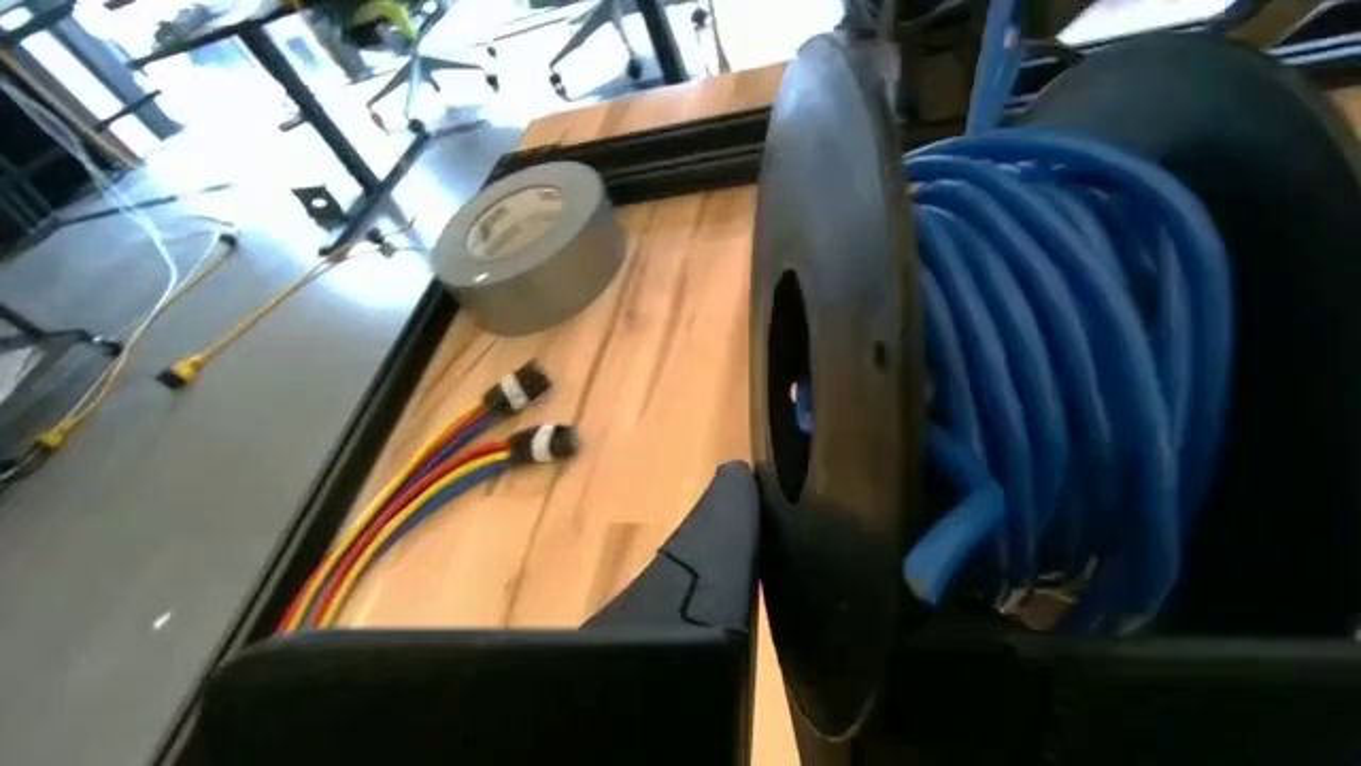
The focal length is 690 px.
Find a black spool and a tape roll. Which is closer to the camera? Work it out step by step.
Black spool: at (1183, 96), depth ≈ 7.6 cm
Tape roll: at (532, 241), depth ≈ 48.2 cm
Comparison: 7.6 < 48.2
Closer to the camera: black spool
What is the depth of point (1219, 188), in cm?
7.2
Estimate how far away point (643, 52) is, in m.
2.616
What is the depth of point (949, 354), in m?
0.065
